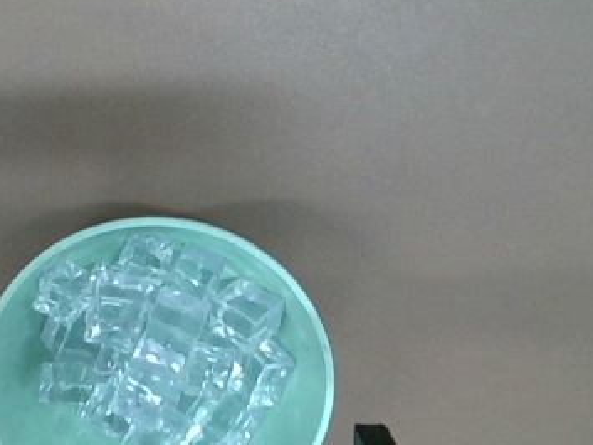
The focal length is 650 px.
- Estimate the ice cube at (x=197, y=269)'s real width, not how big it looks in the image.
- 1.9 cm.
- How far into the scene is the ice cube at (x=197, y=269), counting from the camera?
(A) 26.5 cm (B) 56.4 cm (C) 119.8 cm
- (A)
